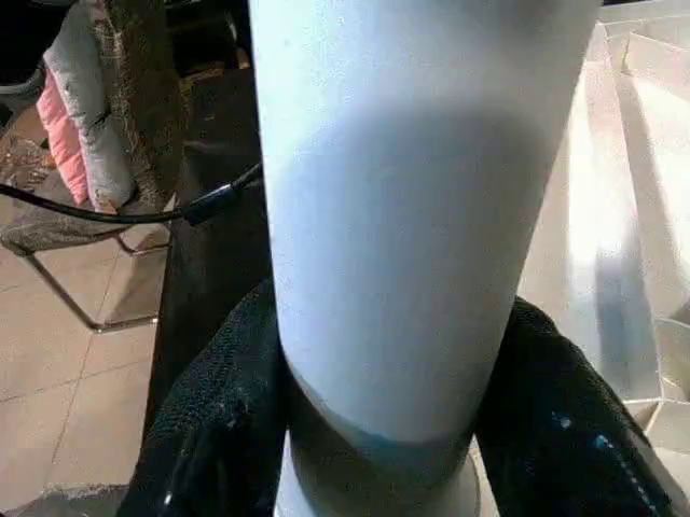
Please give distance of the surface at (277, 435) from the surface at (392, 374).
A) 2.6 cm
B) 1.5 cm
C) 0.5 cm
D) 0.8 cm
A
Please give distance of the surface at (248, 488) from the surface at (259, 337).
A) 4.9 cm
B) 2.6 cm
B
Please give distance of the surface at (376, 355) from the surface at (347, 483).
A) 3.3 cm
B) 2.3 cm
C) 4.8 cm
A
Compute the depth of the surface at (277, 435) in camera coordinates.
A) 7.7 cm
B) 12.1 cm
A
